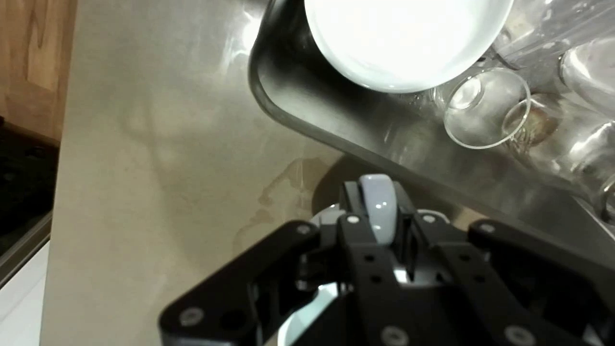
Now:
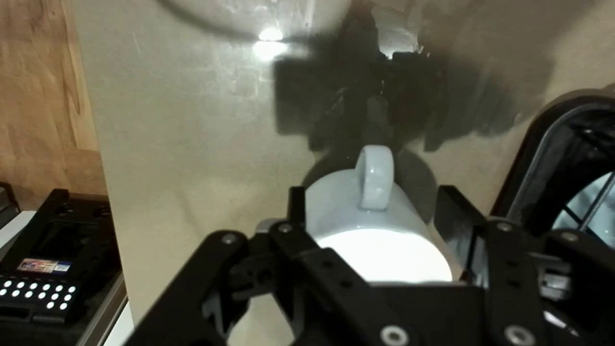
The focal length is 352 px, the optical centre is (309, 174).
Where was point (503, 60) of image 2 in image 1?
hidden
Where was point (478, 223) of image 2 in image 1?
on the gripper
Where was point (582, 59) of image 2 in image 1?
hidden
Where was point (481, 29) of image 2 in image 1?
hidden
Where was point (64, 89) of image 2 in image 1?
[31, 19]
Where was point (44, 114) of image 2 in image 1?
[1, 35]
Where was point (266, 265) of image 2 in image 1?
on the gripper
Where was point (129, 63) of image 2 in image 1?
[103, 149]
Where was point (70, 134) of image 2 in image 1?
[24, 65]
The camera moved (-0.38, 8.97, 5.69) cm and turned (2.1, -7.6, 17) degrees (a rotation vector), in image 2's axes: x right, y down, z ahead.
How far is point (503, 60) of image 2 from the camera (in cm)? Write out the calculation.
In image 1: hidden, so can't triangulate
Estimated depth ≈ 19.1 cm
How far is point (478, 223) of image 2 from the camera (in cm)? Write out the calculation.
In image 1: it moves with the camera, so can't triangulate
Estimated depth ≈ 12.9 cm
